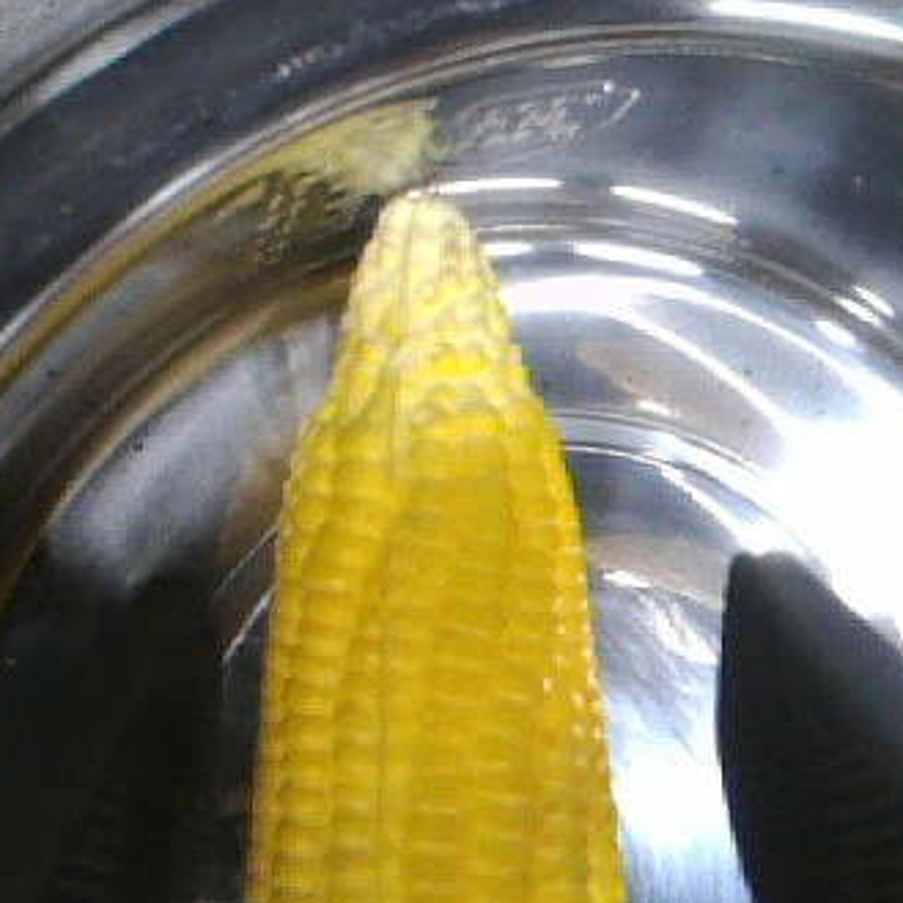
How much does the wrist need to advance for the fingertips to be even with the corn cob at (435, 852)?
0.7 inches.
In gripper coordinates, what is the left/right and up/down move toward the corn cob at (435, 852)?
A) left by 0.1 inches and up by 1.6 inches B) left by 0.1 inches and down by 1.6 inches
B)
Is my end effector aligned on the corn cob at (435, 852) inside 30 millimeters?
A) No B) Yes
A)
